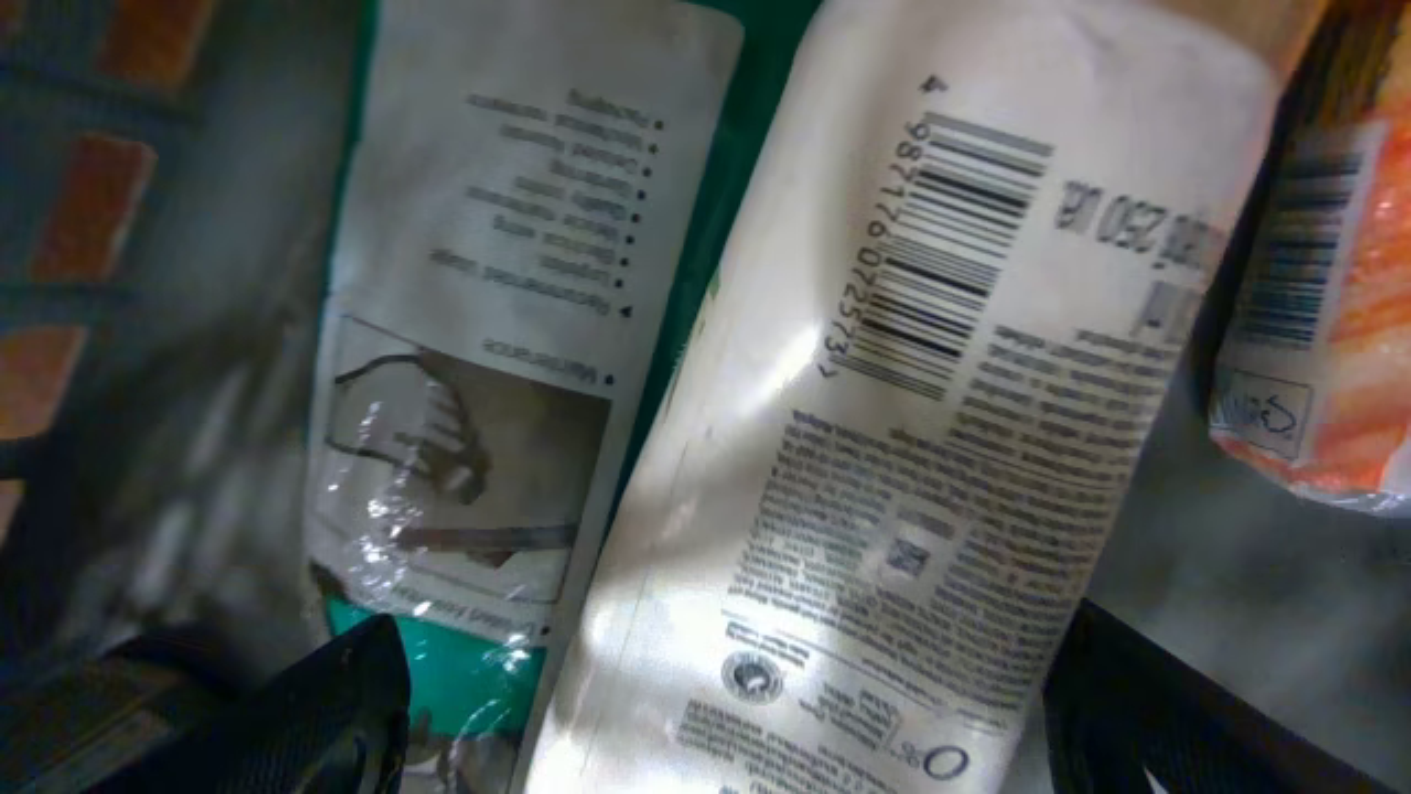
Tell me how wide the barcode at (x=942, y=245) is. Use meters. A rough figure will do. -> 0.01 m
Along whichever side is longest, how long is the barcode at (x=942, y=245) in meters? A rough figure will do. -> 0.03 m
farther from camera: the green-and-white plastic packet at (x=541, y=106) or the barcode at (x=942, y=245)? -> the green-and-white plastic packet
